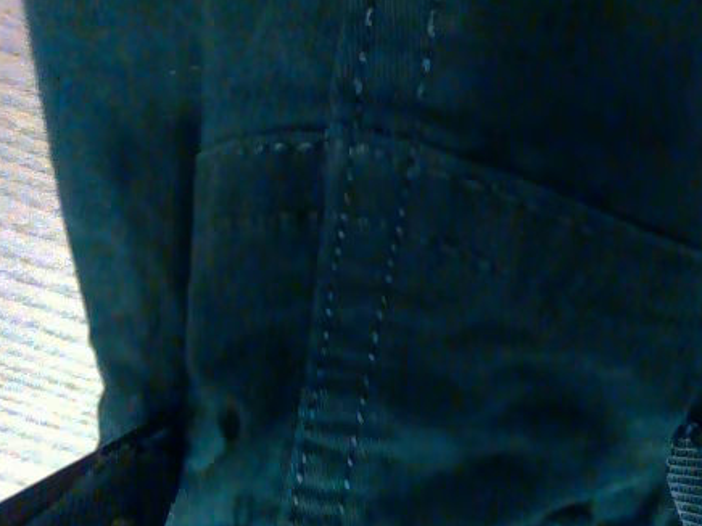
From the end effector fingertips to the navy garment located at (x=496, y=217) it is 1.8 inches.
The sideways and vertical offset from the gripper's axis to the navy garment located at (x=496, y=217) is 0.5 inches right and 1.7 inches up.
